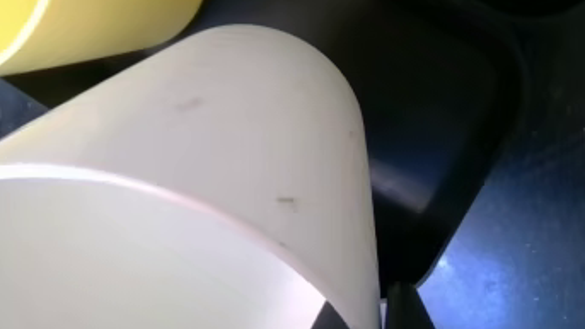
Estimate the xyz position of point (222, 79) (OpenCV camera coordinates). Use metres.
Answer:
(-0.012, -0.016, 0.103)

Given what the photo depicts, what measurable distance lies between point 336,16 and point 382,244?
0.266 feet

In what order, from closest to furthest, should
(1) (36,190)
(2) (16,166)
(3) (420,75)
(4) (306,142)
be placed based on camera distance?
(2) (16,166) → (4) (306,142) → (1) (36,190) → (3) (420,75)

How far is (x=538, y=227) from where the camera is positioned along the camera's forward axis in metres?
0.179

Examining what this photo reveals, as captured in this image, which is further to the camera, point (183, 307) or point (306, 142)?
point (183, 307)

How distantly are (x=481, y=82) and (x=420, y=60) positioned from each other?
2.1cm

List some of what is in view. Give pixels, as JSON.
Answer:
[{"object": "cream cup", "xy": [154, 237]}]

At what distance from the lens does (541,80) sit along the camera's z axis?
0.169 m

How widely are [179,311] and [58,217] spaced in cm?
3.3

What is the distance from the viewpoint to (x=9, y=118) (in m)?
0.245

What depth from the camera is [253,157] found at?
0.080m

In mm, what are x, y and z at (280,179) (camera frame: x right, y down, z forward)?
(-1, 2, 79)

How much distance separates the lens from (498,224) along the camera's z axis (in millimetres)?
183

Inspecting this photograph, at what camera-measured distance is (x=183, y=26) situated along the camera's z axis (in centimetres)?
20.0

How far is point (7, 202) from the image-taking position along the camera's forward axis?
110mm

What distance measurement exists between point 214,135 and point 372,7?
0.385 ft

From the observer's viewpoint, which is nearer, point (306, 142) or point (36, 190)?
point (306, 142)

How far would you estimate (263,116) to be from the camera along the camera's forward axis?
93 mm
